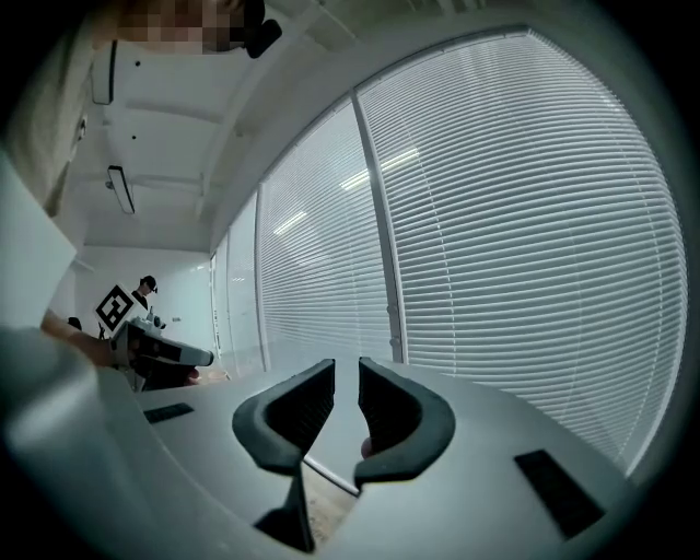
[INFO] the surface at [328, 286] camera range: 75.6 centimeters
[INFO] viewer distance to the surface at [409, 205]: 52.5 centimeters
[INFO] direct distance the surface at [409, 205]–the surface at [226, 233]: 275.1 centimeters
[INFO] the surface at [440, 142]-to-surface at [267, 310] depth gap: 71.3 centimeters
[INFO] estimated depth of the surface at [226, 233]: 219.9 centimeters
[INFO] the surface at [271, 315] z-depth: 110.9 centimeters
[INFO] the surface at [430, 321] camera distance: 48.0 centimeters
